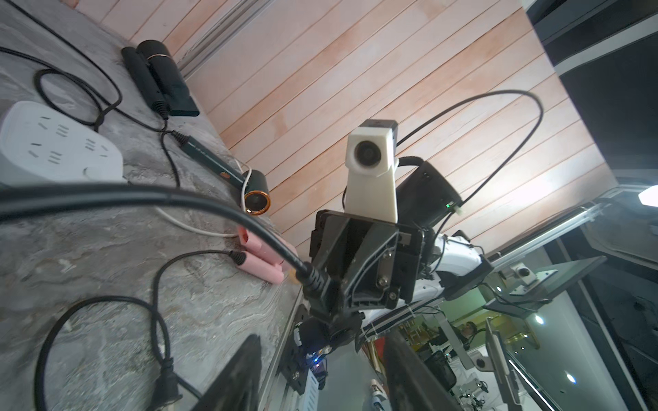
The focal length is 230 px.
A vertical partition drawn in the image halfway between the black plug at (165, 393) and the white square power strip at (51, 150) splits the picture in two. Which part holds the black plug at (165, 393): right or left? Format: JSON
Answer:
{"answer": "right"}
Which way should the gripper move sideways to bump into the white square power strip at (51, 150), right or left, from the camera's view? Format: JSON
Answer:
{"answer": "left"}
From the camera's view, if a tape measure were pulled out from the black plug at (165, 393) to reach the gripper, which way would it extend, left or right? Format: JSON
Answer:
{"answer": "right"}
